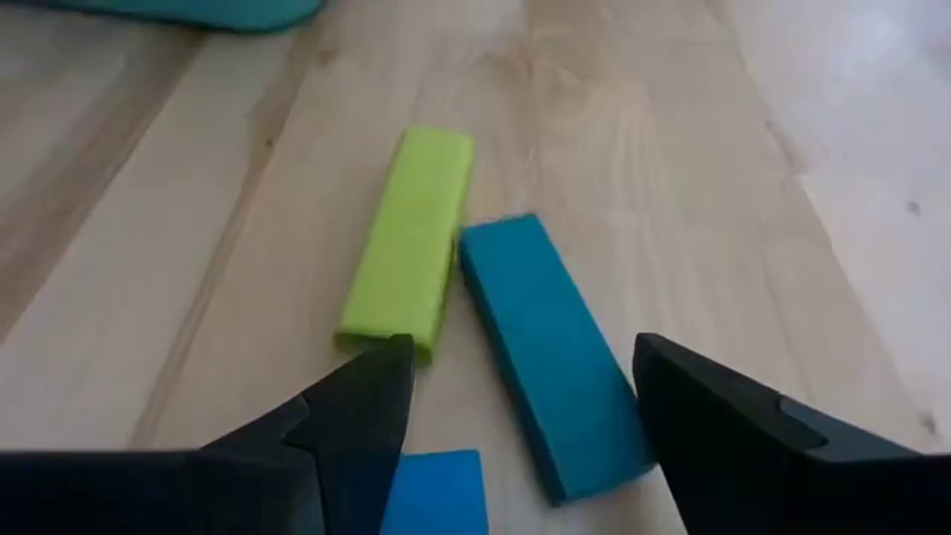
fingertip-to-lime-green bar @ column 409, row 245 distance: 1.7 inches
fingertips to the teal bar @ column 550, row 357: 0.3 inches
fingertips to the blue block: 1.3 inches
